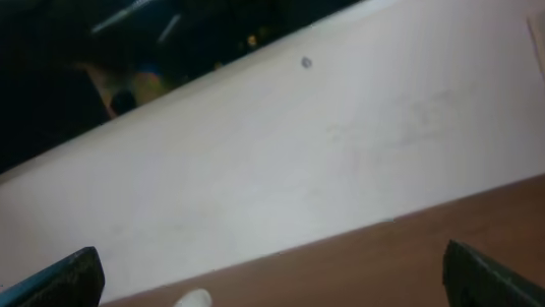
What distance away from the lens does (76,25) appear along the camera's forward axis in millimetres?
647

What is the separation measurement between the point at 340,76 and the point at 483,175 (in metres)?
0.31

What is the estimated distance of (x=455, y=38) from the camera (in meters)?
0.54

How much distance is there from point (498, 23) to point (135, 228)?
0.79 metres

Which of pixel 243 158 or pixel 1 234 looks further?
pixel 1 234

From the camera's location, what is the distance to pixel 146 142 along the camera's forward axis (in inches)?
26.44

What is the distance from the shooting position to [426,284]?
445mm

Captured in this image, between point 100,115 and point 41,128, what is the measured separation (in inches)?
6.16

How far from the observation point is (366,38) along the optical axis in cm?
56.1

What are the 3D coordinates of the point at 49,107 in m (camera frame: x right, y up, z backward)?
(-0.492, 0.102, -0.701)

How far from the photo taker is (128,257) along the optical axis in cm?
75.1

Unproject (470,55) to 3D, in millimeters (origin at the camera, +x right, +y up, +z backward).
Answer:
(325, 162, -546)

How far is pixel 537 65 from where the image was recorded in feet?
1.75

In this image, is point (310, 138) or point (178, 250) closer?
point (310, 138)

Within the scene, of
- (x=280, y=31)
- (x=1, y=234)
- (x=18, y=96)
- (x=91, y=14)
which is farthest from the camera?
(x=1, y=234)

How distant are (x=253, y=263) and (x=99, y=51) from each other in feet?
1.77

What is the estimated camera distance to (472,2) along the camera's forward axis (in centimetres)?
52.5

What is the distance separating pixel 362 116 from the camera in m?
0.60

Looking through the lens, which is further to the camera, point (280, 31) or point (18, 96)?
point (18, 96)

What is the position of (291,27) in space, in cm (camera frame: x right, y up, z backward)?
(3.3, 22.4, -58.3)

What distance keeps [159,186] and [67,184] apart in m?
0.23

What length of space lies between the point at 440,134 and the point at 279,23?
0.34 metres

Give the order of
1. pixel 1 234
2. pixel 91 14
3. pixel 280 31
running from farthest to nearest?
pixel 1 234, pixel 91 14, pixel 280 31
